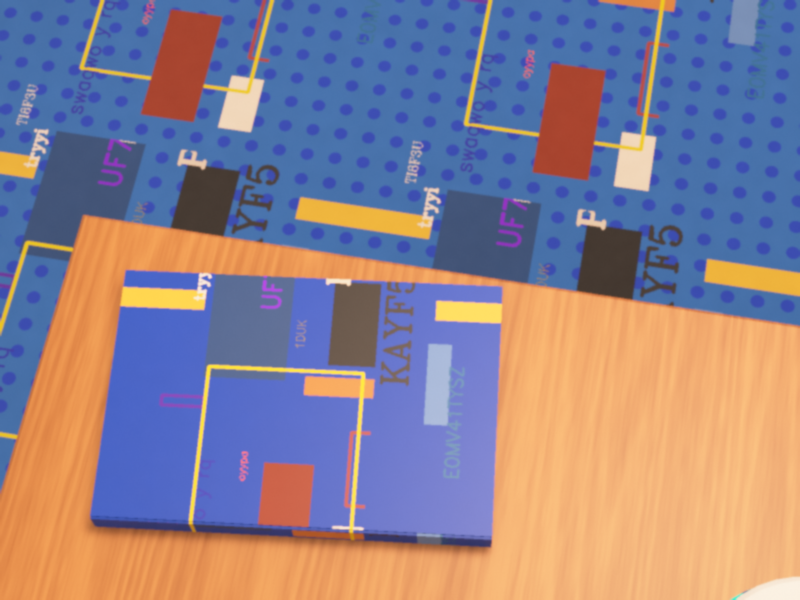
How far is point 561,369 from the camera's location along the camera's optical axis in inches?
29.58

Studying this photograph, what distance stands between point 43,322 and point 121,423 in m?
0.777

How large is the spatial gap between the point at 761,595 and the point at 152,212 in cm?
103.2

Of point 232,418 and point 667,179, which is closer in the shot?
point 232,418

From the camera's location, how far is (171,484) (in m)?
0.722

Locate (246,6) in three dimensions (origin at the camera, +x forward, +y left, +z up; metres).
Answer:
(1.618, 0.147, 0.280)

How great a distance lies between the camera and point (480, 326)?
2.454ft

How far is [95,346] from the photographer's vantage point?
2.503ft

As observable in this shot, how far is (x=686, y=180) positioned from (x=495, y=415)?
83.9cm

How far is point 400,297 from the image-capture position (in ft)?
2.477

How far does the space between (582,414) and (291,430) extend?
0.127 m

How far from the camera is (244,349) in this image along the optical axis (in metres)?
0.747

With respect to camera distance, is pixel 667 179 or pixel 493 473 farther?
pixel 667 179

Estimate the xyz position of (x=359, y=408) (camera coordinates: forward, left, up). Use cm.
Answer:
(73.3, 1.8, -4.7)

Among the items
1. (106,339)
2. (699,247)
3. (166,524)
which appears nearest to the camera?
(166,524)

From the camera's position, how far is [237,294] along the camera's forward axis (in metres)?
0.758

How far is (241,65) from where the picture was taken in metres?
1.591

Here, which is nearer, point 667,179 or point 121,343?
point 121,343

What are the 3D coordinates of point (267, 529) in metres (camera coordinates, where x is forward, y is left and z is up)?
(0.715, 0.056, -0.097)

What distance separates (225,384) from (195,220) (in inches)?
31.42

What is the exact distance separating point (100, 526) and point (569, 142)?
0.899 meters

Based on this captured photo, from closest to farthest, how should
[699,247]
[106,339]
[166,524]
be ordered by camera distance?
[166,524]
[106,339]
[699,247]

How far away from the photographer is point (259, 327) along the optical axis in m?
0.751
